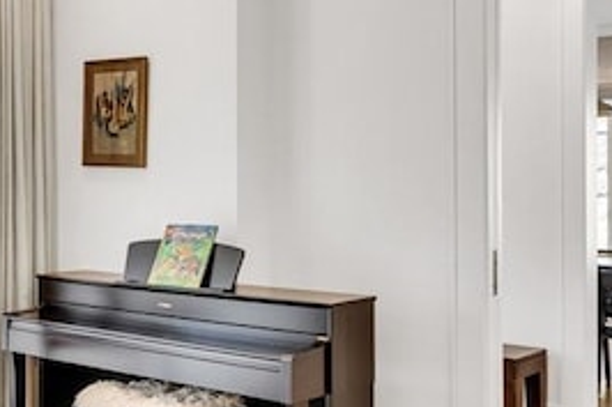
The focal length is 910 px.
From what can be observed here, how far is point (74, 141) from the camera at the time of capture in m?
4.07

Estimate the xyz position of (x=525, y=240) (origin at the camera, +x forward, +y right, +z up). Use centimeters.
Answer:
(504, 116, -20)

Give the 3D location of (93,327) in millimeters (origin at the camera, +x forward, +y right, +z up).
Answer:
(3368, -806, -471)

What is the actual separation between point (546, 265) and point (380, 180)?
73.7 inches

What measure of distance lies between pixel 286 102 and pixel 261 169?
0.29m

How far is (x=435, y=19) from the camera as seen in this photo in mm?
3307

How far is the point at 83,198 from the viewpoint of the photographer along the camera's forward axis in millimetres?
4046

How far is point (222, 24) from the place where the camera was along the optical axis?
3569mm

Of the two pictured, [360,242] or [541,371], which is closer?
[360,242]

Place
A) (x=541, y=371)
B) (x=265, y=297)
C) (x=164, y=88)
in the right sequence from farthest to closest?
1. (x=541, y=371)
2. (x=164, y=88)
3. (x=265, y=297)

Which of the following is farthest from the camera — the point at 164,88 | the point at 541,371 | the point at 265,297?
the point at 541,371

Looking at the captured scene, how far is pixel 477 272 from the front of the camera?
10.6 feet

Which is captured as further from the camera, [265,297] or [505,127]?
[505,127]

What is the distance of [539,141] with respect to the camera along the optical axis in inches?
196

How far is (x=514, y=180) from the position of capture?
5.05 metres

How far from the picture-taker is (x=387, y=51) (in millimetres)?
3420

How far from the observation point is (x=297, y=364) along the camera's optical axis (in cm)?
285

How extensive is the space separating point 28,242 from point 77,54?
889 millimetres

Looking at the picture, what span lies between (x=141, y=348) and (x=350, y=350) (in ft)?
2.41

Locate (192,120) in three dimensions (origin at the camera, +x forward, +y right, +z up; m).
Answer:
(3.67, -0.47, 0.34)

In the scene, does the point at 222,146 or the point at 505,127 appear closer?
the point at 222,146

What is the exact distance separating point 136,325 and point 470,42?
1596 mm

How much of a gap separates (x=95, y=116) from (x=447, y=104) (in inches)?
62.9
